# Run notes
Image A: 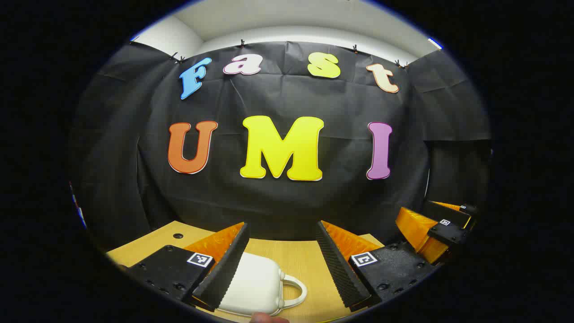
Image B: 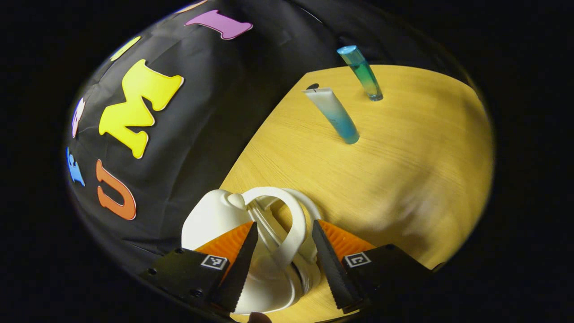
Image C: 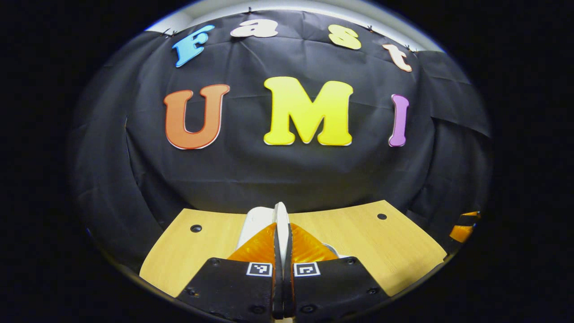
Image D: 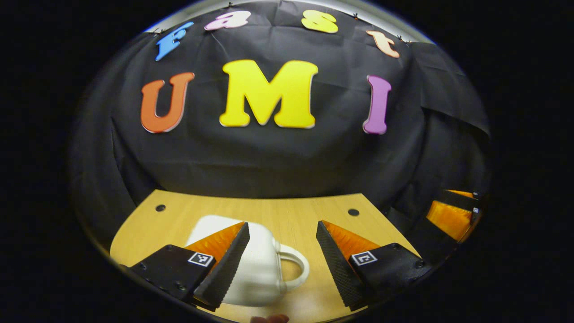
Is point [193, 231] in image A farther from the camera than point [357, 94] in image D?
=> Yes.
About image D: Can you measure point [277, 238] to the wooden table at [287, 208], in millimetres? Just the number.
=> 164
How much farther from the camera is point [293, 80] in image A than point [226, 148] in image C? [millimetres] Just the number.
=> 110
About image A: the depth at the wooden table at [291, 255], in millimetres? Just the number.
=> 478
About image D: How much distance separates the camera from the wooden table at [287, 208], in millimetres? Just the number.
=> 534
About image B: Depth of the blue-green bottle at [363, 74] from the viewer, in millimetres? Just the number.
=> 190
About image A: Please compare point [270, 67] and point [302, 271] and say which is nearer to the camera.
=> point [302, 271]
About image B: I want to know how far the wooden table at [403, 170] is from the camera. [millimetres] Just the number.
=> 166
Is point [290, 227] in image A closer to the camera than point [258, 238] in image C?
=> No.
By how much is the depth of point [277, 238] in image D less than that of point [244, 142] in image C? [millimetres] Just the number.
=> 110
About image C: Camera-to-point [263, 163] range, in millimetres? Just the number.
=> 524
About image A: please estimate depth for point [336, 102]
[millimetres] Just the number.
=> 615
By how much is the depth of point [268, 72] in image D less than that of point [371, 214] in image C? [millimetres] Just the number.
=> 159
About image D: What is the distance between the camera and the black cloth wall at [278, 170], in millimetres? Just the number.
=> 547
